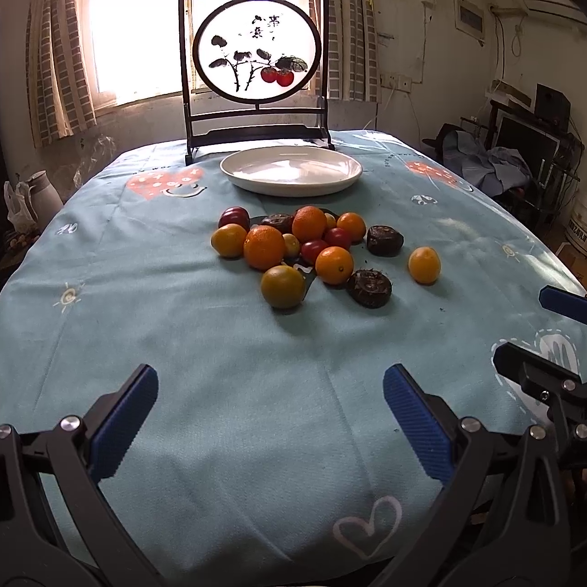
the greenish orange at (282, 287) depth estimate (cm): 23.4
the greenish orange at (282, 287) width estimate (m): 0.039
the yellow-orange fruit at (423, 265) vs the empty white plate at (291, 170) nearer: yellow-orange fruit
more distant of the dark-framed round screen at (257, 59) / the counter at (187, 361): dark-framed round screen
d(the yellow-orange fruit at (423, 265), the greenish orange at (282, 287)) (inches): 6.1
